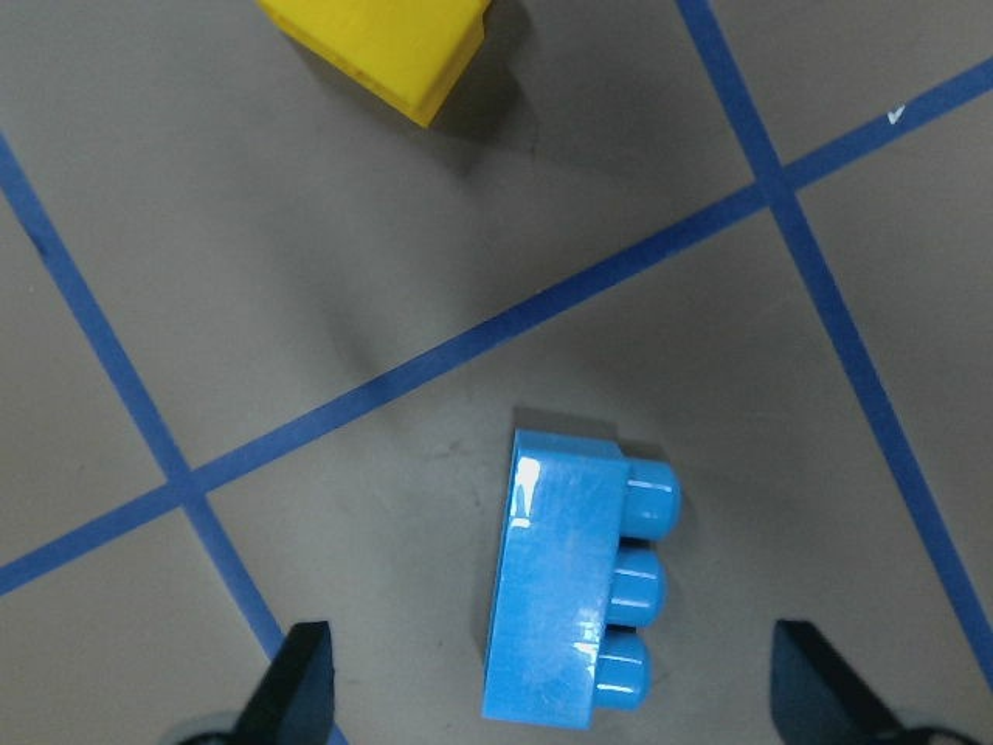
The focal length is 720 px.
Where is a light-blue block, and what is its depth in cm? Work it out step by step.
Pixel: (563, 658)
Endpoints: (496, 572), (664, 595)
Size in pixels = √((664 − 496)² + (595 − 572)²) = 170 px
True size ≈ 5.8 cm
Distance from the camera = focal length × true size ÷ size in pixels = 720 × 5.8 ÷ 170 = 24.6 cm
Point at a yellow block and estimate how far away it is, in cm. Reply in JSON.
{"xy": [408, 50], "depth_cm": 21.6}
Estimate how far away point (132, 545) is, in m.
0.269
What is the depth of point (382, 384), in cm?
26.0
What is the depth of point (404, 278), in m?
0.255
